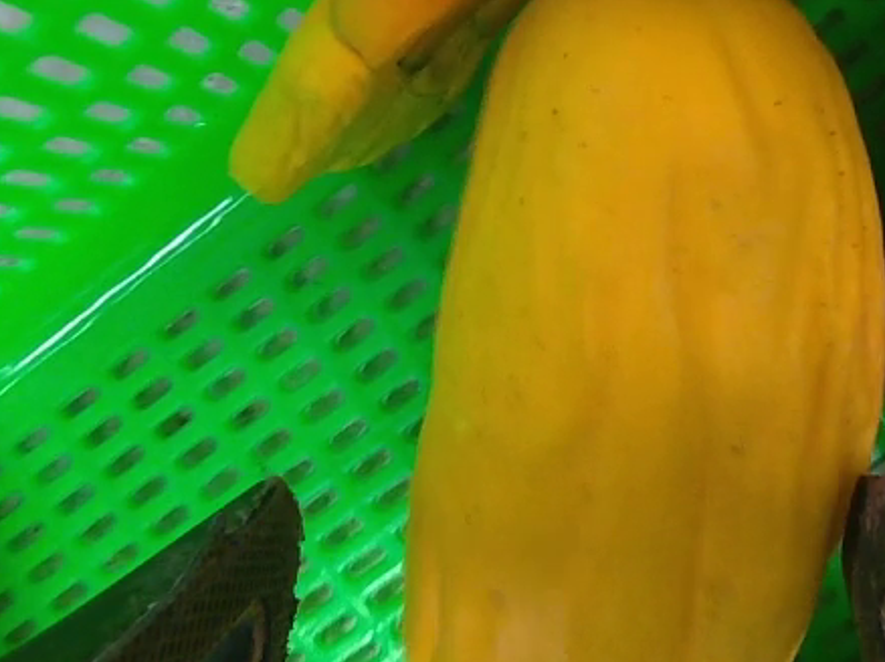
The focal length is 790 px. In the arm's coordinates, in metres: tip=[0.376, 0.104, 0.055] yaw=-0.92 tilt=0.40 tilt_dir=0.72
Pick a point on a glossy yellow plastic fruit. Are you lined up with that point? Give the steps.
Glossy yellow plastic fruit: pixel (661, 329)
Spot straight below the gripper: (572, 523)
Error right in the image ≈ 0.009 m
Error up in the image ≈ 0.026 m
Image right, in the arm's axes = (cos(yaw), sin(yaw)) = (cos(-0.92), sin(-0.92)) = (0.606, -0.796)
Image up, in the arm's axes = (-sin(yaw), cos(yaw)) = (0.796, 0.606)
Move = error right × image right + error up × image up = 0.009 × (0.606, -0.796) + 0.026 × (0.796, 0.606) = (0.026, 0.009) m
Target = tip + move = (0.376, 0.104) + (0.026, 0.009) = (0.402, 0.113) m
Distance to move = √(0.026² + 0.009²) = 0.028 m
Lined up (within 0.02 m)? 0.028 ≥ 0.02, so no
